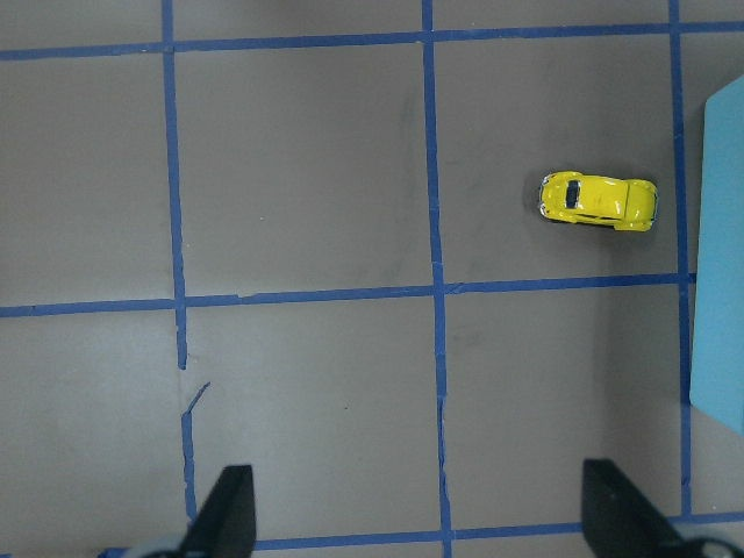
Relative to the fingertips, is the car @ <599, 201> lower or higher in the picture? Higher.
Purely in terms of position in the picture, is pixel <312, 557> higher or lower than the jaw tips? Lower.
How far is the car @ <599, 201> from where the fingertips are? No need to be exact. About 15 in.
